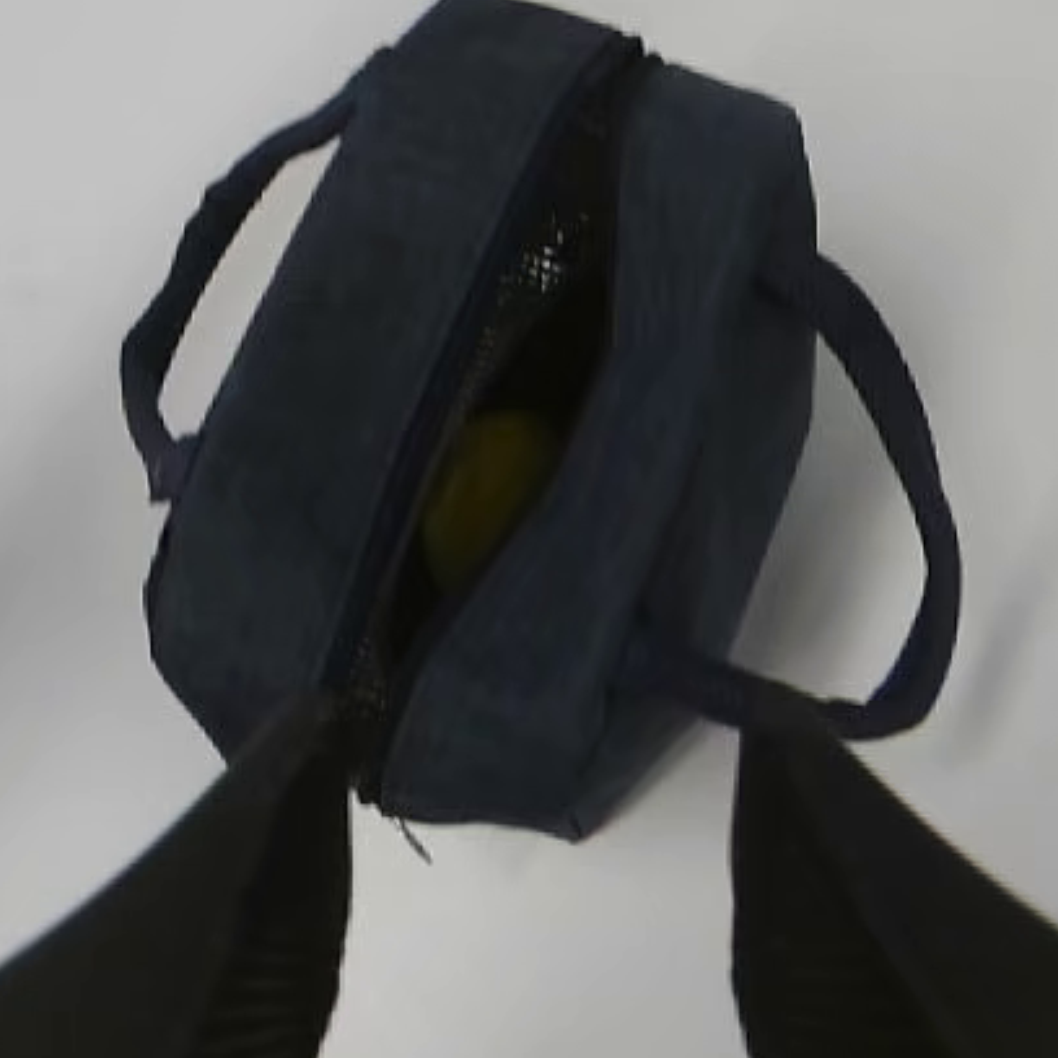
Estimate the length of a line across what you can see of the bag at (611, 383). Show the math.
Real size ~ 18.7 cm
Edges: (161, 533), (865, 299)
Size in the image = sqrt((865 - 161)**2 + (533 - 299)**2) = 742 px
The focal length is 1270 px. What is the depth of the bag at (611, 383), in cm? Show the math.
Distance from the camera = focal length * real size / size in the image = 1270 * 18.7 / 742 = 32.0 cm
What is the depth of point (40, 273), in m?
0.563
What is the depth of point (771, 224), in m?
0.313
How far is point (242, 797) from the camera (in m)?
0.095
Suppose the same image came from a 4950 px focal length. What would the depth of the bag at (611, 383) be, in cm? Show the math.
Distance from the camera = focal length * real size / size in the image = 4950 * 18.7 / 742 = 124.8 cm
